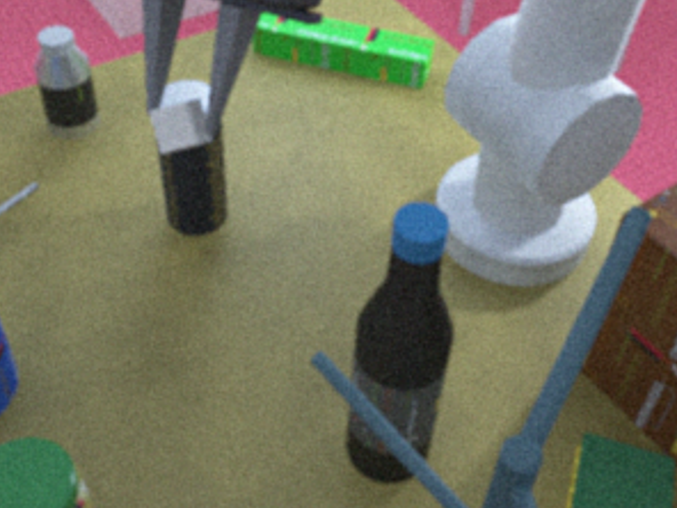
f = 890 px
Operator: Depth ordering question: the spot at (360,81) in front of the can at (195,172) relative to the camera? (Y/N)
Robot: N
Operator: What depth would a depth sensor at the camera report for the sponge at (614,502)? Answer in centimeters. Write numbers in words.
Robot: Fifty-nine centimetres
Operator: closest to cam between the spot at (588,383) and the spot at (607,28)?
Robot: The spot at (607,28)
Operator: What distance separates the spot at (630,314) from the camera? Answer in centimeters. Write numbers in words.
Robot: Sixty-two centimetres
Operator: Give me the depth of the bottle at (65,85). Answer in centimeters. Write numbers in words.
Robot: Eighty centimetres
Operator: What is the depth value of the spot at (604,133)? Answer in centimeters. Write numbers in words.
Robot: Sixty-five centimetres
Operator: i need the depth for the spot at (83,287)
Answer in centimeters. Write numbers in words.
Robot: Seventy-three centimetres
